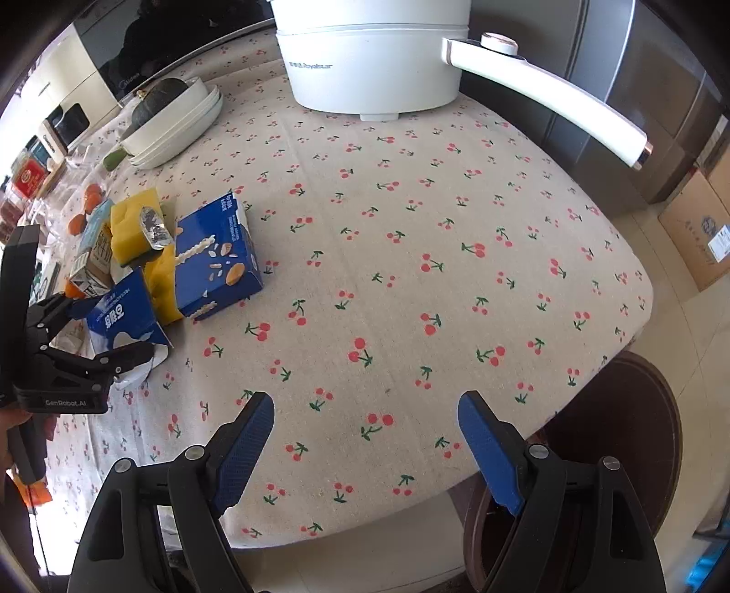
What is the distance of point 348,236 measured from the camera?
0.191 metres

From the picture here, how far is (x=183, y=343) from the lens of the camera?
7.15 inches

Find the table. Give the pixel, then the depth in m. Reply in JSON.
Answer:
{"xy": [411, 256], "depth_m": 0.181}

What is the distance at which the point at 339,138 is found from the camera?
0.796 feet

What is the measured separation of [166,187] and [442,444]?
390mm

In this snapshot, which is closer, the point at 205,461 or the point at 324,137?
the point at 205,461

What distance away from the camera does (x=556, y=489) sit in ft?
0.169

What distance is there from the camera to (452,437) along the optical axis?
13.7 cm

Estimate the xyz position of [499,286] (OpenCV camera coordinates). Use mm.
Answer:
(87, -22, 168)

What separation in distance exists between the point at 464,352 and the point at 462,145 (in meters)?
0.211

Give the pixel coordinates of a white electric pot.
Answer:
(372, 59)

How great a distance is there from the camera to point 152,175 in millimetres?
273

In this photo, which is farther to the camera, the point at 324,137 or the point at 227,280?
the point at 324,137

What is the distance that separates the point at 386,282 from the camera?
175mm

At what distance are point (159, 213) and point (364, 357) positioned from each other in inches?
9.40

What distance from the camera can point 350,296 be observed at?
0.172m

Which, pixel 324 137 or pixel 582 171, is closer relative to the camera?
pixel 324 137

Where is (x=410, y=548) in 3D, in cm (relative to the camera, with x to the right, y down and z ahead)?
(7.3, 38.0, 35.0)

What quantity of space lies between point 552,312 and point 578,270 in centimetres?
5.2
